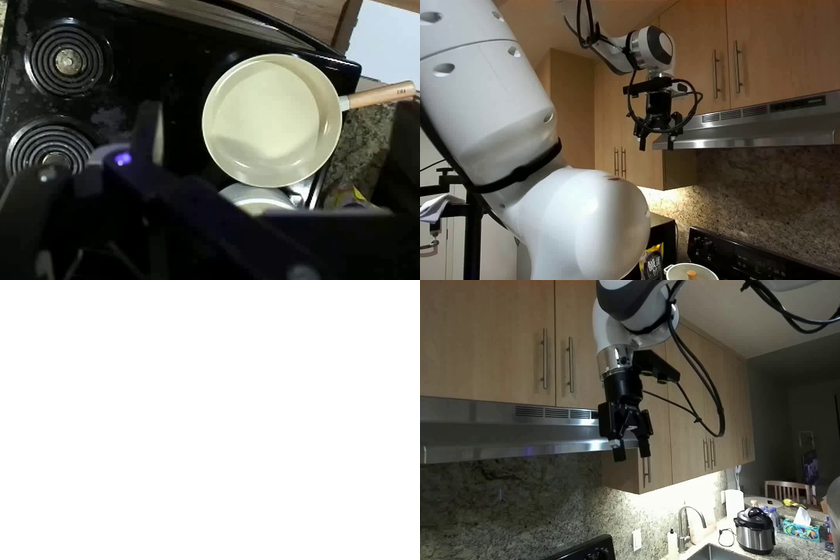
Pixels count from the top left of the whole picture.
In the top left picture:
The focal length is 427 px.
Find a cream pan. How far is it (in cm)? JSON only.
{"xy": [269, 118], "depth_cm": 83.0}
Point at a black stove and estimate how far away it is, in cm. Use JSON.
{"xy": [150, 41], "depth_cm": 79.0}
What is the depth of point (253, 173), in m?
0.83
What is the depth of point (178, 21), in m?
0.78
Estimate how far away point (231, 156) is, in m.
0.83
